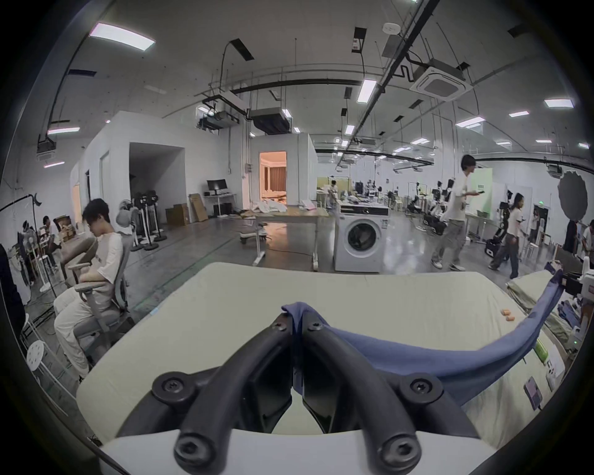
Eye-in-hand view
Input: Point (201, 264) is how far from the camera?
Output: roughly 2.26 m
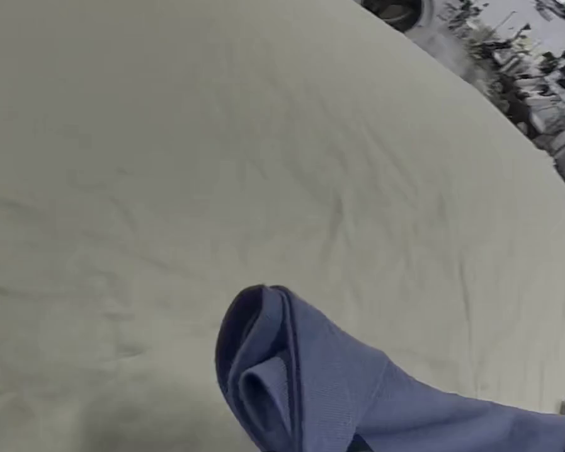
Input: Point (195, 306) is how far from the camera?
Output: roughly 0.20 m
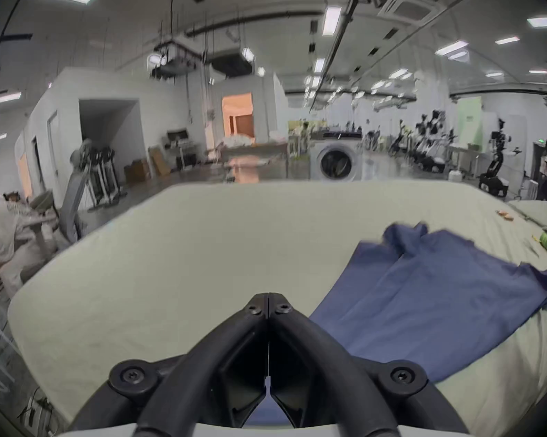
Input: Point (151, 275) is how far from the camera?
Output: roughly 0.38 m
